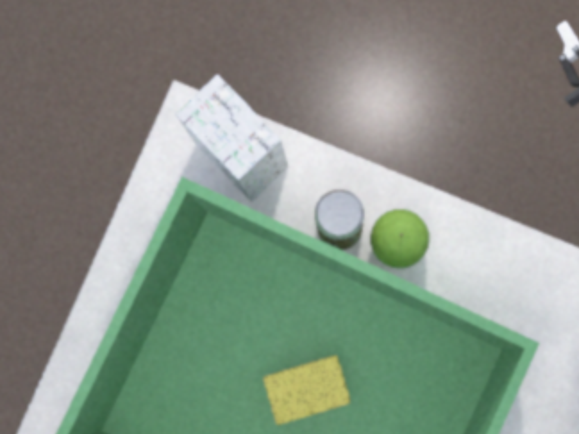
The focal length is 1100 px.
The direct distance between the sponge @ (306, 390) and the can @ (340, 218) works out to 0.7 feet.
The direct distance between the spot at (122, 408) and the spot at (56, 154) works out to 3.4 feet.
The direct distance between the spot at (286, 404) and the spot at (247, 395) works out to 0.2 feet.
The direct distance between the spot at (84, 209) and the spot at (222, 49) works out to 1.4 feet.
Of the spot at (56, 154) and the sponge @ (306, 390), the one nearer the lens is the sponge @ (306, 390).
